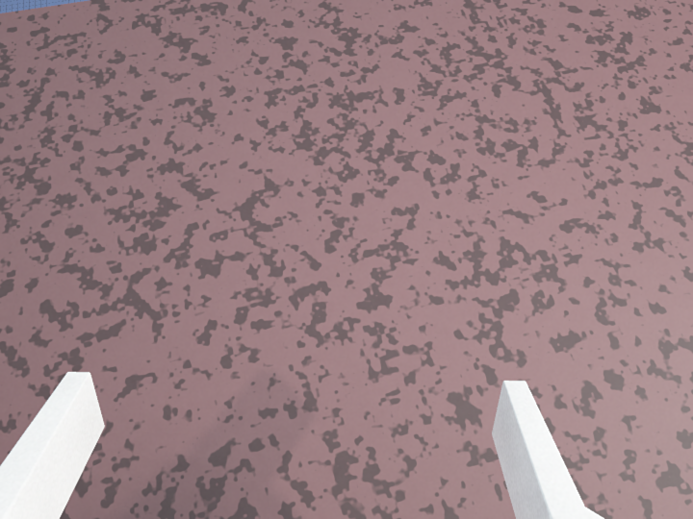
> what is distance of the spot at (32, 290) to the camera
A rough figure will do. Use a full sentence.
The spot at (32, 290) has a depth from the camera of 0.23 m.
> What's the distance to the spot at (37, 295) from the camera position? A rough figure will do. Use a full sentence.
The range from the camera to the spot at (37, 295) is 0.23 m.
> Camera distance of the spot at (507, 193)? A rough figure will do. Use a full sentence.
Along the camera's viewing axis, the spot at (507, 193) is 0.25 m out.
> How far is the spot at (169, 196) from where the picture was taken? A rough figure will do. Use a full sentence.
The spot at (169, 196) sits 0.25 m from the camera.
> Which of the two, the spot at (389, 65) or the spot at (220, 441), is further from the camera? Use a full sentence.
Of the spot at (389, 65) and the spot at (220, 441), the more remote from the camera is the spot at (389, 65).
